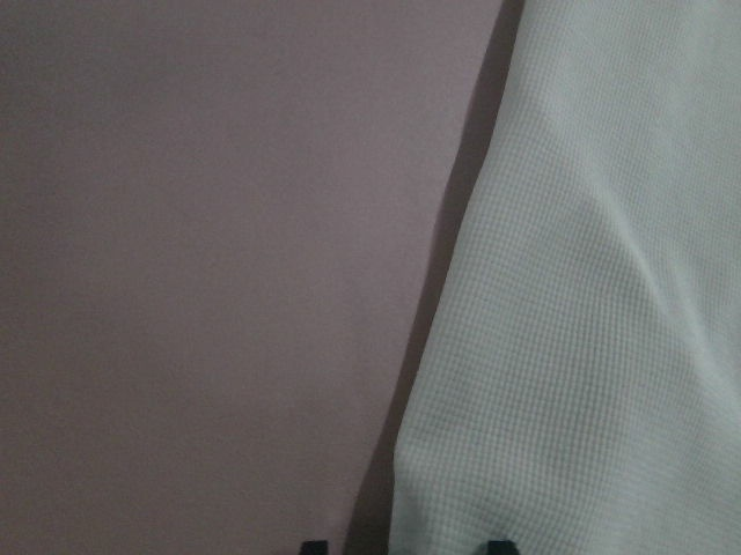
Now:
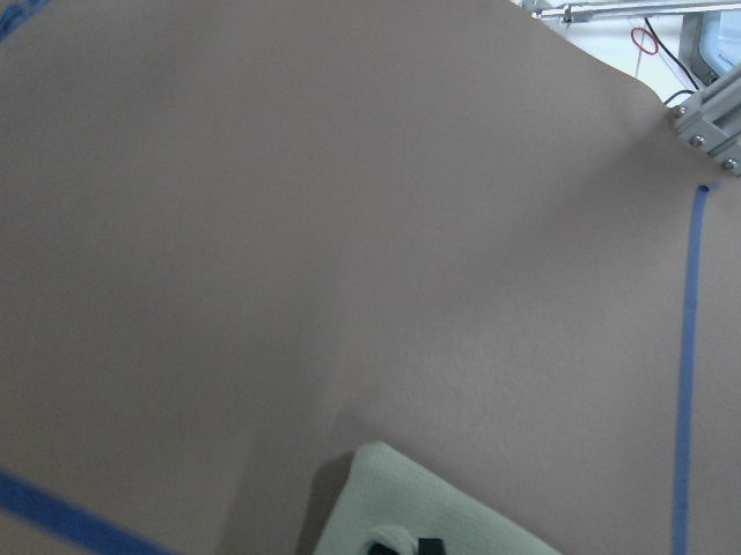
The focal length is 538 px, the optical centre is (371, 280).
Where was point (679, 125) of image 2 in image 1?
out of view
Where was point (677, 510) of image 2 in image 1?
out of view
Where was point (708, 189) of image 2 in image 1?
out of view
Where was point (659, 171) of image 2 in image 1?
out of view
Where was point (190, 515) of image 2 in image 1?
out of view
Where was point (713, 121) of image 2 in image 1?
out of view
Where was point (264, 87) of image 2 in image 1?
out of view
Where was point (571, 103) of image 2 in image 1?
out of view
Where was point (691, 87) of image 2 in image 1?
out of view
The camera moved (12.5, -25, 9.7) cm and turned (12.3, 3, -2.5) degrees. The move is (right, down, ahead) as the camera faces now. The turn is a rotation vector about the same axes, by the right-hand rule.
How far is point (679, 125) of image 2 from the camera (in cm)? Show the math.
In image 1: out of view, so can't triangulate
Depth by eye ≈ 40.2 cm
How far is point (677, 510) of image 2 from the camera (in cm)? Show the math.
In image 1: out of view, so can't triangulate
Depth by eye ≈ 27.6 cm
